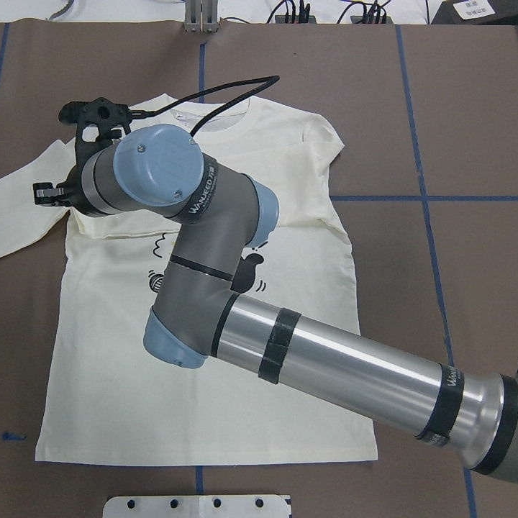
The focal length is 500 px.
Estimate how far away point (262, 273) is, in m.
0.845
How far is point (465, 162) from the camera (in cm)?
93.4
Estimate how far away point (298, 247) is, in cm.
86.2
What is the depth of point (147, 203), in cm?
49.0
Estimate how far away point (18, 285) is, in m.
0.836
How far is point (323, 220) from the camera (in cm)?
86.9
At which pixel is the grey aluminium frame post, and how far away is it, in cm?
(201, 16), 98.9 cm
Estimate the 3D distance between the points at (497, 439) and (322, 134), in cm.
63.2
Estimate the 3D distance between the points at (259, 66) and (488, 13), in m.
0.544
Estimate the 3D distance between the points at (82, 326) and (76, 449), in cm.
18.7
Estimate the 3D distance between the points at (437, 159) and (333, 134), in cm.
19.8
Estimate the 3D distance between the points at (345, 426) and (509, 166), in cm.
57.6
